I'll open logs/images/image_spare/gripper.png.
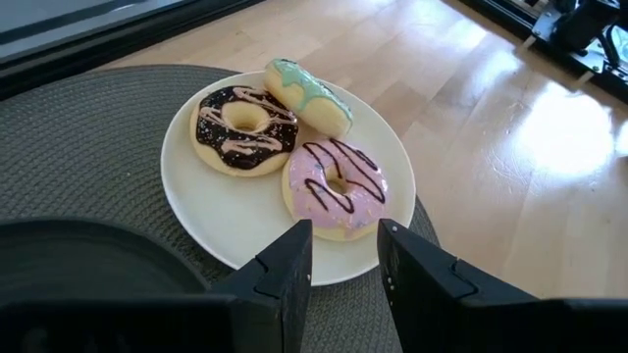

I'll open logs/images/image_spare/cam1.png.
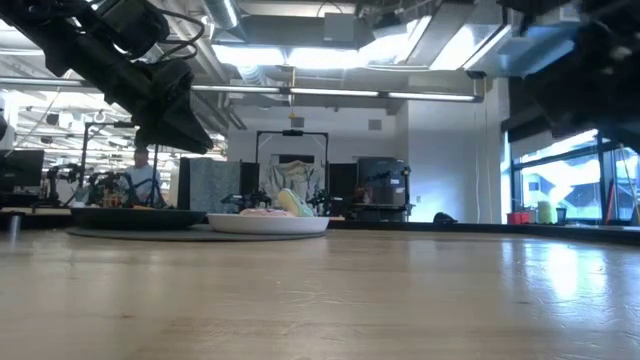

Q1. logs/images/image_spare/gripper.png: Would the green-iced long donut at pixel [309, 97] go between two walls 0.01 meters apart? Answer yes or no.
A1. No

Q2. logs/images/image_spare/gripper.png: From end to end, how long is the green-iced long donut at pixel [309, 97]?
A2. Roughly 0.078 meters at its longest.

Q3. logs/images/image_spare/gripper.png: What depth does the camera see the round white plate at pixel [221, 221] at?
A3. 0.213 meters.

